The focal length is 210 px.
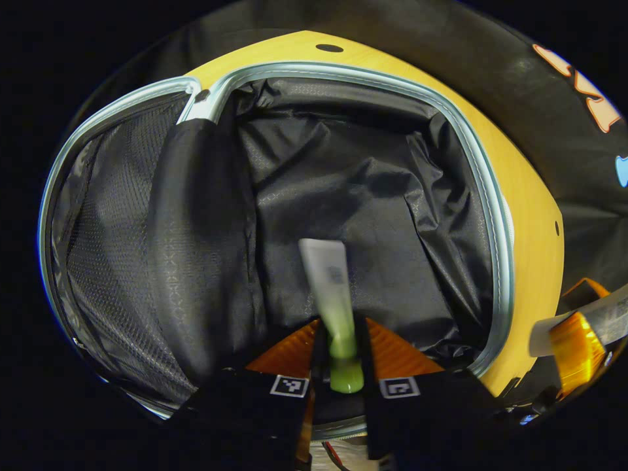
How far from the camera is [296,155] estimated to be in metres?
0.163

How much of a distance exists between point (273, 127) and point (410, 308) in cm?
22.2

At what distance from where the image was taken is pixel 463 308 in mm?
149

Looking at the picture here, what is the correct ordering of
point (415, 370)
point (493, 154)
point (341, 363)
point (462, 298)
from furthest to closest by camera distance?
1. point (493, 154)
2. point (462, 298)
3. point (341, 363)
4. point (415, 370)

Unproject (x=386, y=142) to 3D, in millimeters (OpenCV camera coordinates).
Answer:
(69, -106, 181)

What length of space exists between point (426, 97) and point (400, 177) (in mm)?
102

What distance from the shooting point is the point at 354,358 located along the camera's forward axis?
0.345 feet

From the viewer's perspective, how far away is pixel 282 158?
0.159m

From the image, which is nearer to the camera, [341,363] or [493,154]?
[341,363]

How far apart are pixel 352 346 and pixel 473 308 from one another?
125 millimetres

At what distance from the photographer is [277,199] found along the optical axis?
0.515ft

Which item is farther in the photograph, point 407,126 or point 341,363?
point 407,126

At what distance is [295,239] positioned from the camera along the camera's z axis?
0.518ft

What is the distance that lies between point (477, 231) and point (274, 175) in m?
0.181

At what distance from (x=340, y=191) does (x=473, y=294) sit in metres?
0.162

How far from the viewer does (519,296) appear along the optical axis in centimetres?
24.3

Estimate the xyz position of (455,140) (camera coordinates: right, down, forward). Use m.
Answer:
(0.132, -0.107, 0.149)

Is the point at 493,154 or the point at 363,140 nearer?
the point at 363,140

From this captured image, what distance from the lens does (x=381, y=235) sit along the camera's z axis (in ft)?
0.561

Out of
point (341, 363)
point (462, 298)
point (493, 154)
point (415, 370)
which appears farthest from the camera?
point (493, 154)

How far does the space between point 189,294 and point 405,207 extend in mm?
183

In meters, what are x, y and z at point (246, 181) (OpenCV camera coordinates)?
(-0.051, -0.045, 0.146)

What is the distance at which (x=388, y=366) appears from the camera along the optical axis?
73 mm
